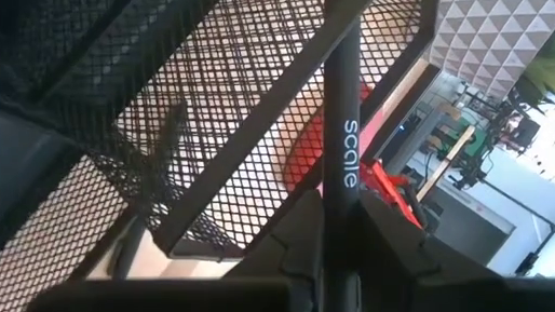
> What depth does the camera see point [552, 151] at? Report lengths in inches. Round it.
114 inches or so.
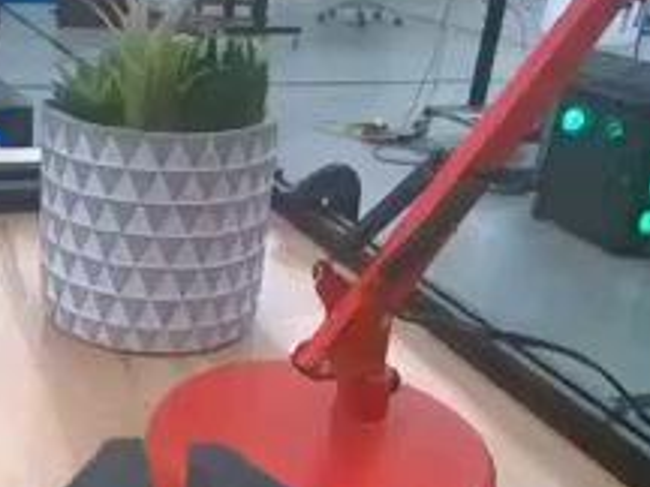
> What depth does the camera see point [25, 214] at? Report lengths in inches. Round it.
29 inches or so.
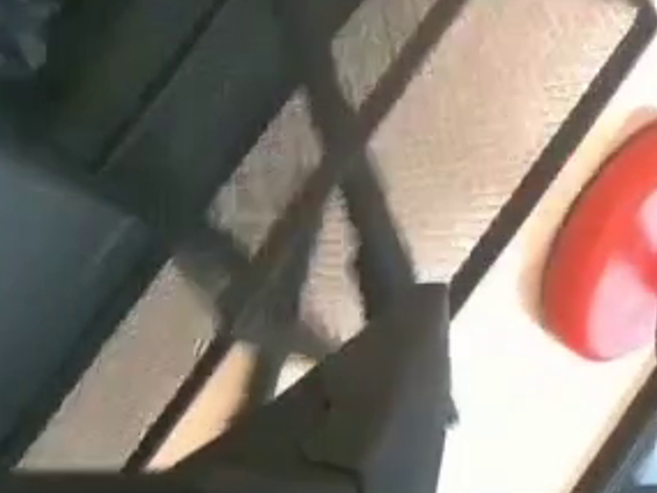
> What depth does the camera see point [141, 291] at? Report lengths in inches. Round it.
10 inches or so.
